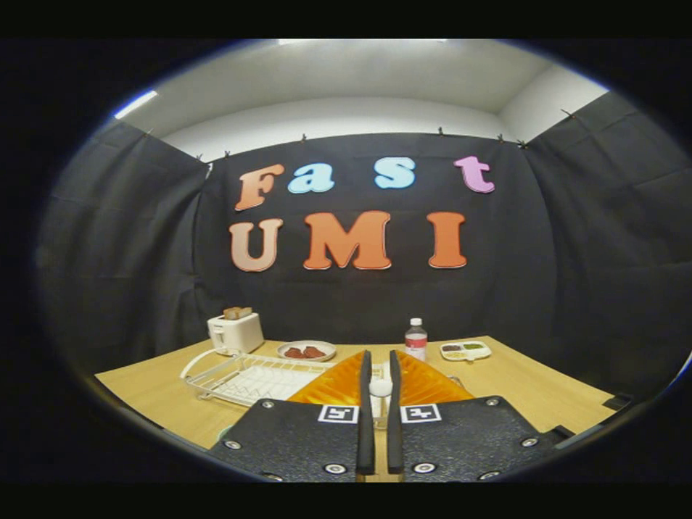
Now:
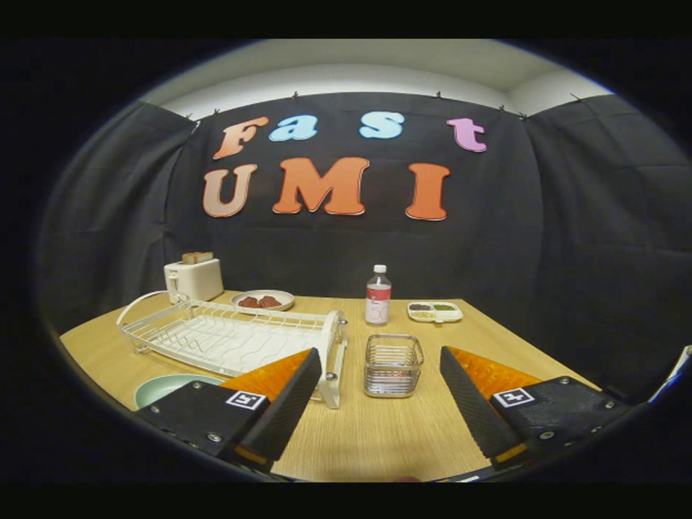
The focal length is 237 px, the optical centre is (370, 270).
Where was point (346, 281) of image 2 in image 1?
[379, 330]
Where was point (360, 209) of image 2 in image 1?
[387, 263]
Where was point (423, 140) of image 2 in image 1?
[435, 186]
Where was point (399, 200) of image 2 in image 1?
[421, 251]
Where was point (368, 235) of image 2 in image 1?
[396, 287]
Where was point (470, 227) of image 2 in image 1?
[488, 269]
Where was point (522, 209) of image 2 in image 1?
[534, 244]
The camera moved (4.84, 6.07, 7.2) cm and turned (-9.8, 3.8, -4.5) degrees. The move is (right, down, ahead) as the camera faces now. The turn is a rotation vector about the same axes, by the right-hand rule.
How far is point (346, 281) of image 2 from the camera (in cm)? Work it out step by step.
Same point in image 1: (379, 330)
Lens distortion: too large to triangulate
Estimated depth ≈ 85.2 cm
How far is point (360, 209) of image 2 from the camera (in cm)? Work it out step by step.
Same point in image 1: (387, 263)
Lens distortion: too large to triangulate
Estimated depth ≈ 81.6 cm
